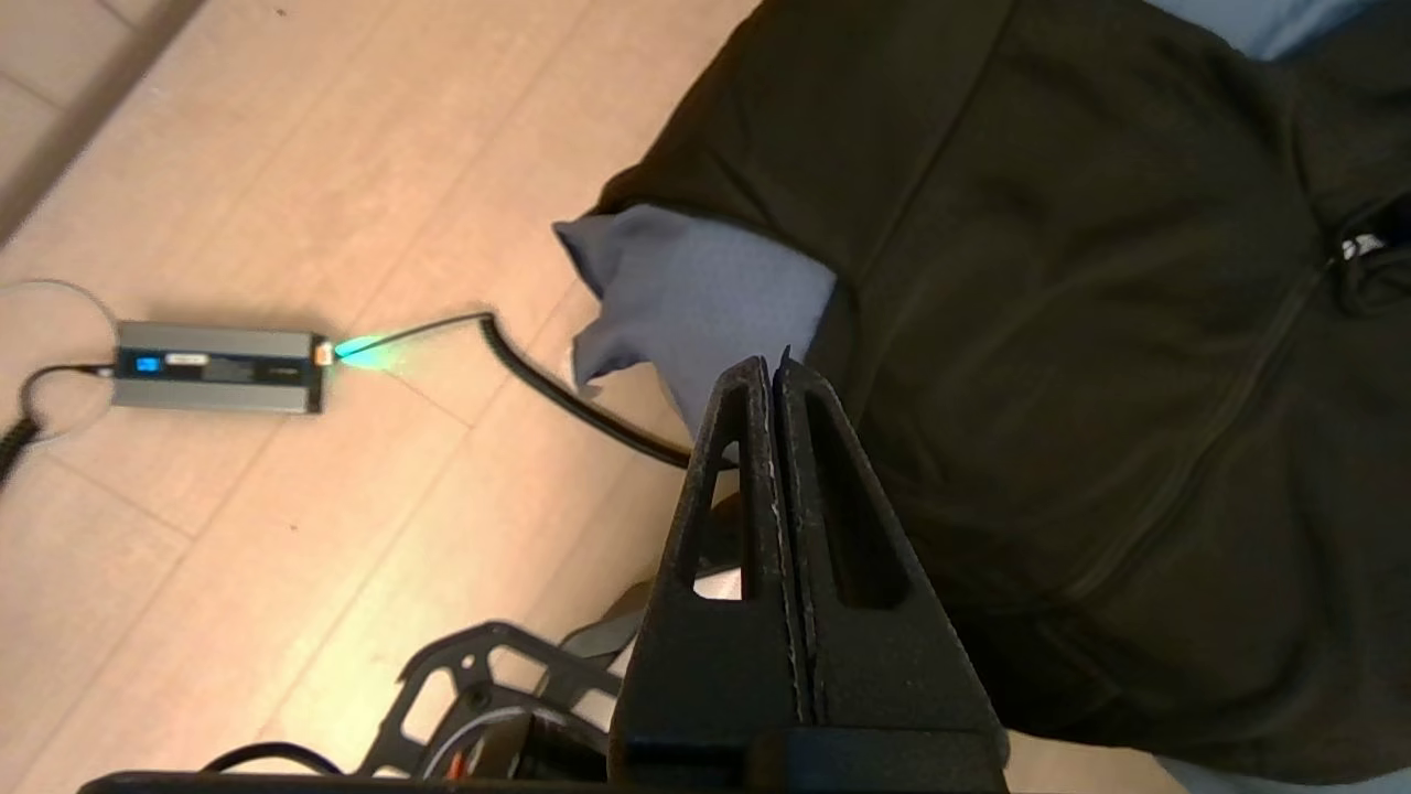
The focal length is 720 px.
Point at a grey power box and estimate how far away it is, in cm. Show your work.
Pixel: (193, 367)
Endpoints: (220, 410), (225, 328)
Span in pixels = √((225 - 220)² + (410 - 328)²) = 82 px
Actual span ≈ 10.1 cm
Distance from the camera = focal length · actual span / span in pixels = 720 · 10.1 / 82 = 88.7 cm
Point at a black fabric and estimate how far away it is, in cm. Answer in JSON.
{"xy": [1075, 191], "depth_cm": 43.1}
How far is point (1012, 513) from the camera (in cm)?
45.7
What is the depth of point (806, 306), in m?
0.434
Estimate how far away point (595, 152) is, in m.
1.014
